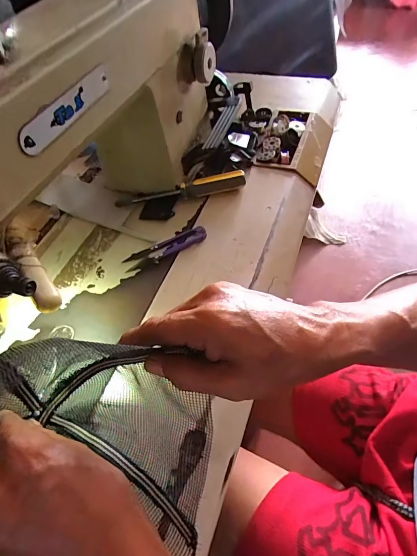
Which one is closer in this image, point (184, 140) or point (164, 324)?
point (164, 324)

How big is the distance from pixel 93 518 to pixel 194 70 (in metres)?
0.437

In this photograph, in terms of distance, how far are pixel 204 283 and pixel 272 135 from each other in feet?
0.879

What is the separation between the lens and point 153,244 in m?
0.419

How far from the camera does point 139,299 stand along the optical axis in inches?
14.90

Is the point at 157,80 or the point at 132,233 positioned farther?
the point at 132,233

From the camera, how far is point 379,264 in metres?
1.333

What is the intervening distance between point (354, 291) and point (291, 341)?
1.139 metres

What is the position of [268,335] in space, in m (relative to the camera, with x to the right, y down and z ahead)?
(0.034, 0.033, 0.201)

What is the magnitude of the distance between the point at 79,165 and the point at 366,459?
1.776 feet

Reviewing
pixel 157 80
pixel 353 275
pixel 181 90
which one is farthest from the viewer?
pixel 353 275

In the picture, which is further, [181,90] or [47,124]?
[181,90]

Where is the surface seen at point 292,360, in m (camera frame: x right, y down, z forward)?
(0.049, 0.048, 0.205)

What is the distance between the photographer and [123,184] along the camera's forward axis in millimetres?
476

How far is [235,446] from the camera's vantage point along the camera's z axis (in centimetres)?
29.6

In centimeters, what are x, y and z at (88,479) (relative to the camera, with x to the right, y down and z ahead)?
(-7.0, 11.8, 20.5)

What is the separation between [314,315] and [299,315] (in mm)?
13

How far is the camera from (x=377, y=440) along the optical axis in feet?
1.282

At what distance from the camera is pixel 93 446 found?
27.9cm

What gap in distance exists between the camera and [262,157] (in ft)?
1.626

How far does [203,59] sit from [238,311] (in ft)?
1.110

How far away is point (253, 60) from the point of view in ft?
3.374

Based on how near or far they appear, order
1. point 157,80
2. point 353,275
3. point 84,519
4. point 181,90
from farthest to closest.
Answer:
1. point 353,275
2. point 181,90
3. point 157,80
4. point 84,519
